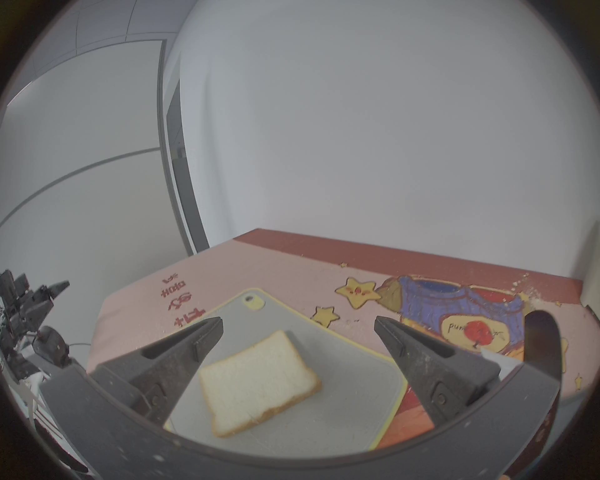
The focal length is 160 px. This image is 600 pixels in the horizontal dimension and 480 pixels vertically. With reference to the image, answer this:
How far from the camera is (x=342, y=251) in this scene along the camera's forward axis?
37.8cm

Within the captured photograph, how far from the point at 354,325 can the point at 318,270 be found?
14.4 centimetres

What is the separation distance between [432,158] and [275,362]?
1.252ft

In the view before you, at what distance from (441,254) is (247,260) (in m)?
0.445

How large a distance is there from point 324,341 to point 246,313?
0.121 meters

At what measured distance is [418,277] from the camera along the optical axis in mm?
235

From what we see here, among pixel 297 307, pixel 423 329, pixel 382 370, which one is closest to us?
pixel 382 370

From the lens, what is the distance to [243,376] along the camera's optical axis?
118 millimetres

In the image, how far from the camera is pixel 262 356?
0.140 m

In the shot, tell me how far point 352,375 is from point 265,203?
534mm

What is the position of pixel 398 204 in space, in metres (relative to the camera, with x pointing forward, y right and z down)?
(0.290, 0.197, -0.070)

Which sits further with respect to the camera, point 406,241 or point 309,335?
point 406,241

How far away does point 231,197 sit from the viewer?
2.275ft

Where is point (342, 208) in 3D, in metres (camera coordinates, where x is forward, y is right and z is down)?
(0.380, 0.100, -0.074)

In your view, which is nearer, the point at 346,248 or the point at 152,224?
the point at 346,248

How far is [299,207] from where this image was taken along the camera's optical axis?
46.7cm

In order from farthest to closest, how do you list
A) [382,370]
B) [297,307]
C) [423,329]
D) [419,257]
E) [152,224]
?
[152,224], [419,257], [297,307], [423,329], [382,370]

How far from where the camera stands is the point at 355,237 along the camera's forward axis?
1.246 ft

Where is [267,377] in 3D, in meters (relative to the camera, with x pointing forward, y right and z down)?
(0.118, -0.030, 0.125)

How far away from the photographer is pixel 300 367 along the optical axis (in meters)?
0.126

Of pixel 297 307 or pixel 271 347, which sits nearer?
pixel 271 347

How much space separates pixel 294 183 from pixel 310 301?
33.4 cm

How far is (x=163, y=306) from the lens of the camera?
24.3 centimetres
